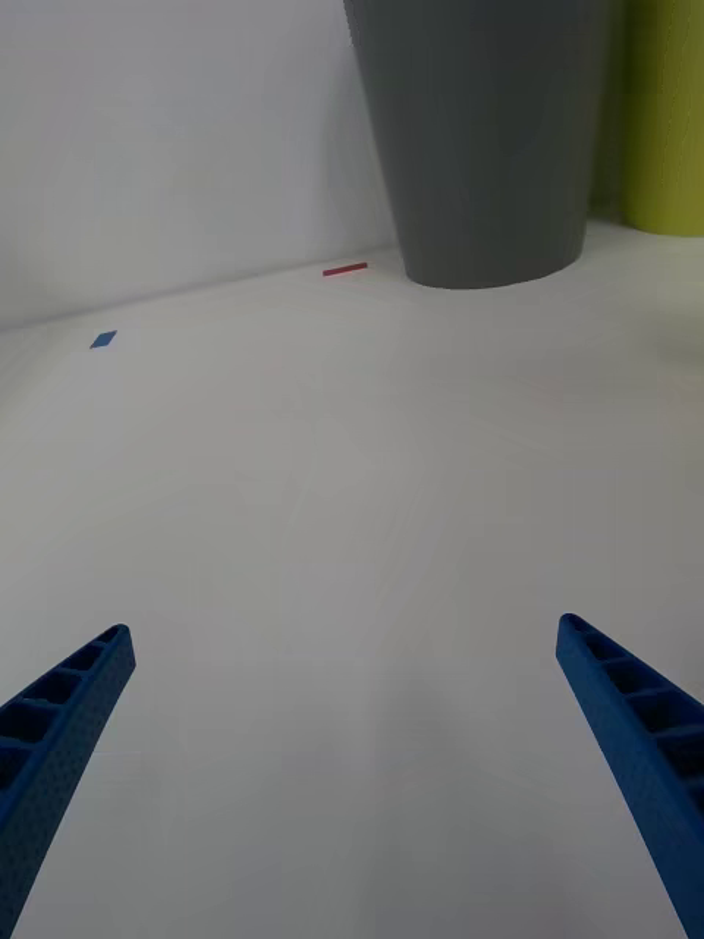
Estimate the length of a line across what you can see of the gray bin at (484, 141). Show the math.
True span ≈ 16.3 cm
Opposite edges: (377, 144), (593, 144)
Span in pixels = 593 - 377 = 216 px
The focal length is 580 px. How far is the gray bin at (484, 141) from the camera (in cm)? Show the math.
Depth = focal length · true span / span in pixels = 580 · 16.3 / 216 = 43.8 cm
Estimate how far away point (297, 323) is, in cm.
48.7
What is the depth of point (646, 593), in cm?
20.2
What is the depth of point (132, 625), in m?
0.237
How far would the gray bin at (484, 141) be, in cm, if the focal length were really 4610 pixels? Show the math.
Depth = focal length · true span / span in pixels = 4610 · 16.3 / 216 = 347.9 cm
